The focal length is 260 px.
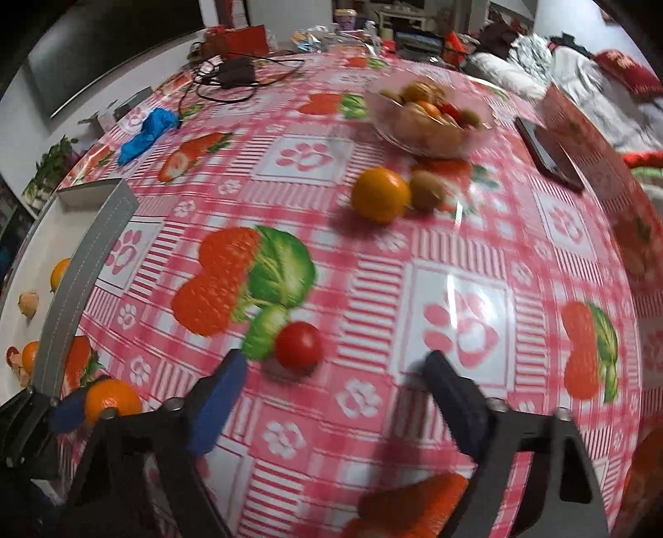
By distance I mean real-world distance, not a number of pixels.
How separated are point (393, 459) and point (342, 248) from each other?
0.117 m

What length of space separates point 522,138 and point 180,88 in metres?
0.616

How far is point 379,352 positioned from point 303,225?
90mm

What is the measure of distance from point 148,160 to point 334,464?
0.342 m

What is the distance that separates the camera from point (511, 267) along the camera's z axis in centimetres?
14.1

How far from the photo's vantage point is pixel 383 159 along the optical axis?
19.0cm

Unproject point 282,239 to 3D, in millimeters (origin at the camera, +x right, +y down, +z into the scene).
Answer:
(-32, -26, 153)

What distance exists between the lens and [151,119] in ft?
0.749

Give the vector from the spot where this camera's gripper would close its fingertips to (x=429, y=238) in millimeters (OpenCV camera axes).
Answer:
(58, -64, 22)

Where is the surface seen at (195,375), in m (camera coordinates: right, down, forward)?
(-0.073, 0.049, 0.115)

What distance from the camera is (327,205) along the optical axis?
165 mm

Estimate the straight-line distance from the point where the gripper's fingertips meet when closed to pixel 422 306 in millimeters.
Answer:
51

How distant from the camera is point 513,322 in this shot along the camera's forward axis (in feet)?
0.405

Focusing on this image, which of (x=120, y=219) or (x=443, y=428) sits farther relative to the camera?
(x=120, y=219)

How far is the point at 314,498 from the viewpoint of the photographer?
0.086 m

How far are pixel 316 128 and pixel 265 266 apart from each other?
0.528ft

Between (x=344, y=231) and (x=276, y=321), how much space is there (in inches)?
2.67

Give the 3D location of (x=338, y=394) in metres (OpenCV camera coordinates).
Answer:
(0.002, 0.052, 0.111)

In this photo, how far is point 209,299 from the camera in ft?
0.444

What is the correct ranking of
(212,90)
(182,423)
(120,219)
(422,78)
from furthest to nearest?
(212,90) → (422,78) → (120,219) → (182,423)

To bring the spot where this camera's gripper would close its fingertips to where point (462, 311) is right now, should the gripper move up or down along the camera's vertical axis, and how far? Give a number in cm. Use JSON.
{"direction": "up", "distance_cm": 2.0}

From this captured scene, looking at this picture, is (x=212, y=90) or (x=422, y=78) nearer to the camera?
(x=422, y=78)

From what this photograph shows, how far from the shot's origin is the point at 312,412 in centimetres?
10.7

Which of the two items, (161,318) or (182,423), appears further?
(161,318)

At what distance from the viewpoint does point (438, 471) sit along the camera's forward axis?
90mm

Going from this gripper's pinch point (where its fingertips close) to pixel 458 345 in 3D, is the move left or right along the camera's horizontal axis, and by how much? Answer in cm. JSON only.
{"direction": "right", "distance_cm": 6.3}

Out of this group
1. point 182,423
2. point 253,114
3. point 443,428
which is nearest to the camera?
point 182,423
